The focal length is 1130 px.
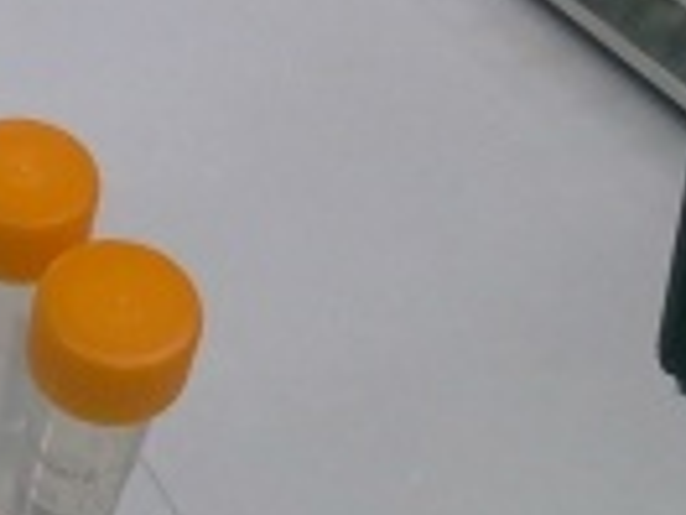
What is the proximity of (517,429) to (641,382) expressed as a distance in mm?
43

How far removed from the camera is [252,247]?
0.31m

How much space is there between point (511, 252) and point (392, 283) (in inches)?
1.63

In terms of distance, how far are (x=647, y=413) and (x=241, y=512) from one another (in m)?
0.12

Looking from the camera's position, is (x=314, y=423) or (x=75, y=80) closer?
(x=314, y=423)

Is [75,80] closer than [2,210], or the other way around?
[2,210]

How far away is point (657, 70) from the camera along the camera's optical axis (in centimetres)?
40.0

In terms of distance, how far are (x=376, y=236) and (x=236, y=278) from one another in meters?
0.05

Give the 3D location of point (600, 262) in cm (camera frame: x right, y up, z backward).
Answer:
(7.2, -0.1, -34.9)

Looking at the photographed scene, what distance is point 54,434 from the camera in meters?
0.14

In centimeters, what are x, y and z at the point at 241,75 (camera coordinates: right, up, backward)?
(-3.3, 5.8, -36.1)

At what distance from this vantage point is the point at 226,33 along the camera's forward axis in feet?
1.22

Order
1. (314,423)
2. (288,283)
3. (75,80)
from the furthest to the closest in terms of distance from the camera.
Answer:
1. (75,80)
2. (288,283)
3. (314,423)

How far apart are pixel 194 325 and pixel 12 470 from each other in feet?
0.17

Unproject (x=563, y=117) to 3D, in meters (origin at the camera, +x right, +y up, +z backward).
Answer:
(0.071, 0.047, -0.392)

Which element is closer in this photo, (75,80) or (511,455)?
(511,455)

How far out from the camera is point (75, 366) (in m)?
0.13

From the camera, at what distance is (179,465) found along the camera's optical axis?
10.32 inches

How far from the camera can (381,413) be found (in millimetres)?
289

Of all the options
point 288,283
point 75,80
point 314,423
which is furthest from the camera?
point 75,80

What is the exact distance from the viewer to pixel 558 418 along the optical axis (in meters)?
0.30

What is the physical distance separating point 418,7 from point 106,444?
29.8 centimetres

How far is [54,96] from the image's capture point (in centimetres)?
33.1
